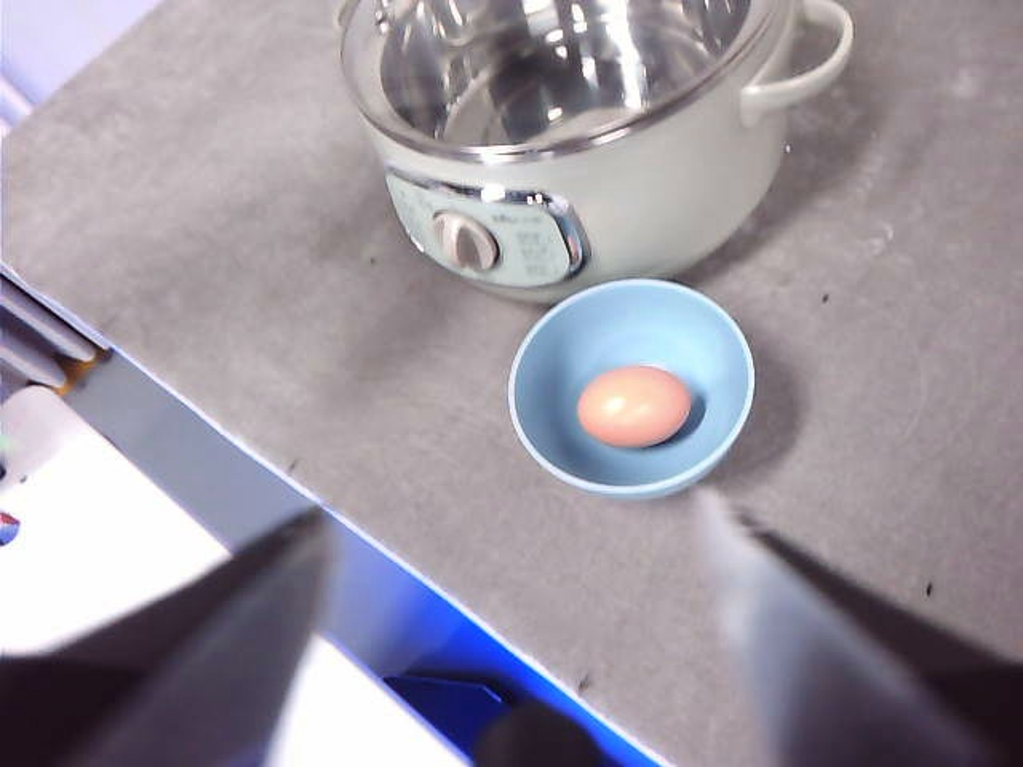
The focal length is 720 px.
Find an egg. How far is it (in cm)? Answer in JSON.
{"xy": [633, 406], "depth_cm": 36.5}
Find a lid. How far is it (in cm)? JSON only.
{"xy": [496, 80], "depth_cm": 47.8}
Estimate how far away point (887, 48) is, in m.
0.49
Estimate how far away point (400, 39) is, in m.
0.43
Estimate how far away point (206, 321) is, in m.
0.52
